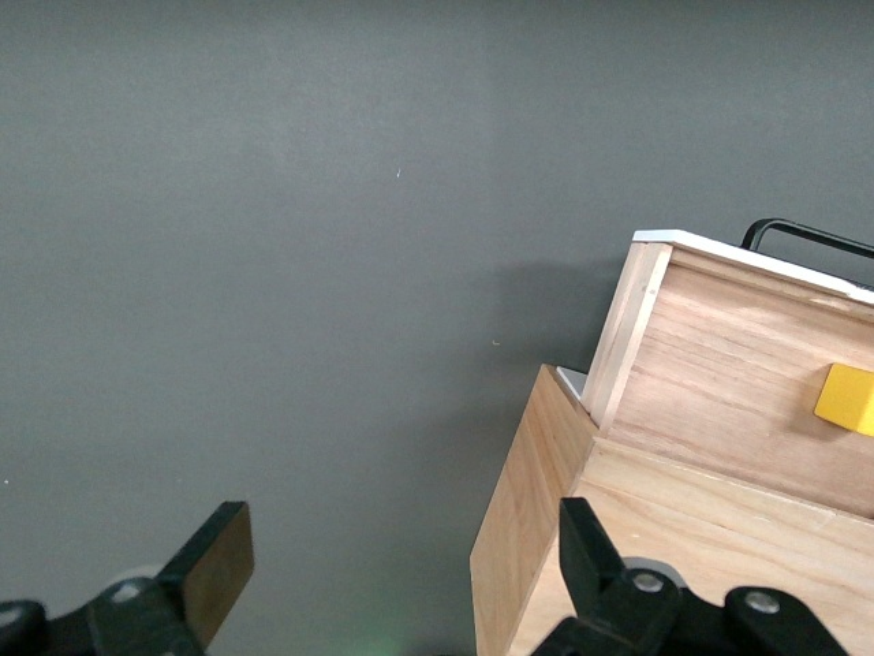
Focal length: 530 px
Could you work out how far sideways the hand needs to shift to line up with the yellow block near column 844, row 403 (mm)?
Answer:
Right 336 mm.
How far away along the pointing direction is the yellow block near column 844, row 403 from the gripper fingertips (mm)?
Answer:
~260 mm.
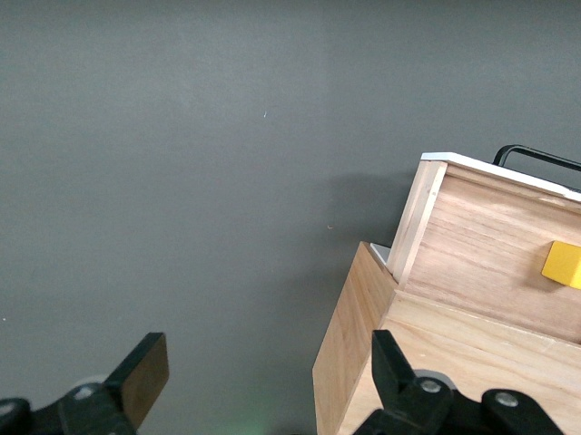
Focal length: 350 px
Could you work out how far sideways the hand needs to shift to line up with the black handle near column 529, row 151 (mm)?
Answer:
Right 283 mm.
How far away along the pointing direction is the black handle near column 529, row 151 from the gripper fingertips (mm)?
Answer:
~251 mm.
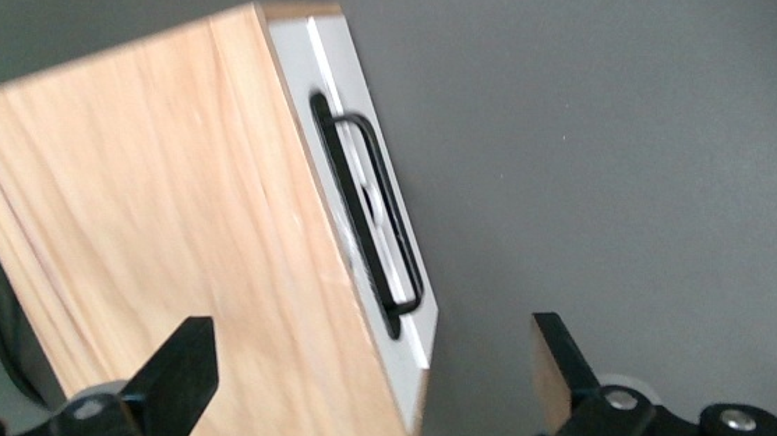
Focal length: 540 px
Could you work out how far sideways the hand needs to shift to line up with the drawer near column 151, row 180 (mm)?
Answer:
Left 164 mm.
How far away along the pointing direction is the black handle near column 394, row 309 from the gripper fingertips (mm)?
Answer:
~255 mm.
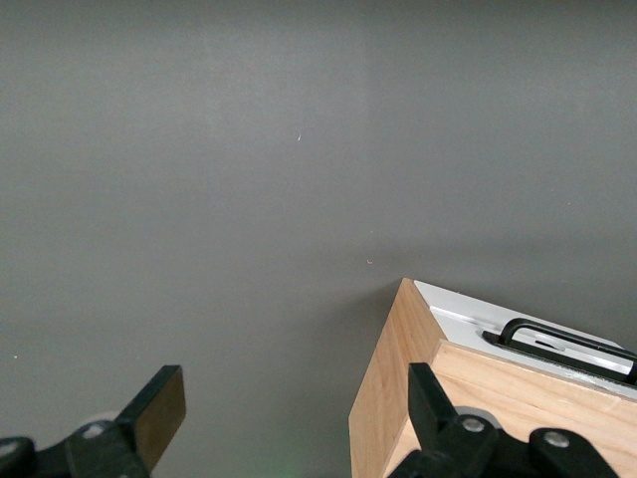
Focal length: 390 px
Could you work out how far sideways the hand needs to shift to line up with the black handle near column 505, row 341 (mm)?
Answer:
Right 211 mm.
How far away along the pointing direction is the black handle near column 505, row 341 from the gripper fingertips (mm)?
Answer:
~252 mm.
